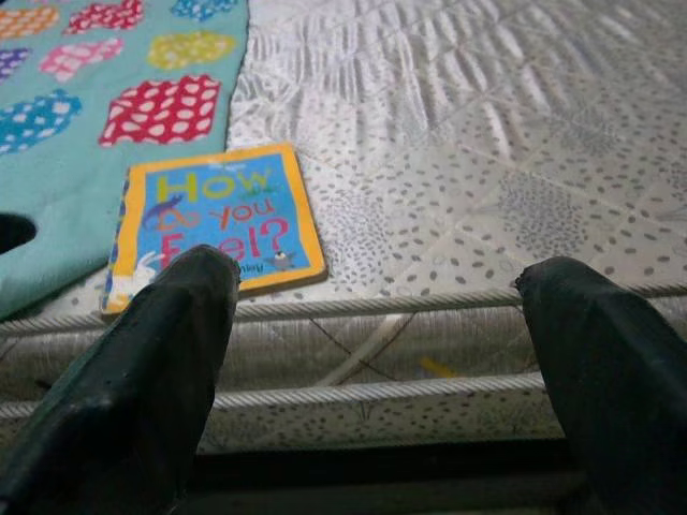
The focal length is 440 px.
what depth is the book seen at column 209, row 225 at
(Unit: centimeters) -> 38.8 centimeters
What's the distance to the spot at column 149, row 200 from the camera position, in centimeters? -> 41.4 centimeters
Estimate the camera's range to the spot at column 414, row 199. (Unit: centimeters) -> 40.0 centimeters
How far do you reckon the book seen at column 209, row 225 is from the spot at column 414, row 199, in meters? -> 0.188 meters
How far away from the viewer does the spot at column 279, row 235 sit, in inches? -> 14.8 inches
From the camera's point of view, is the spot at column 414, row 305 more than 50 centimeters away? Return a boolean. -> false
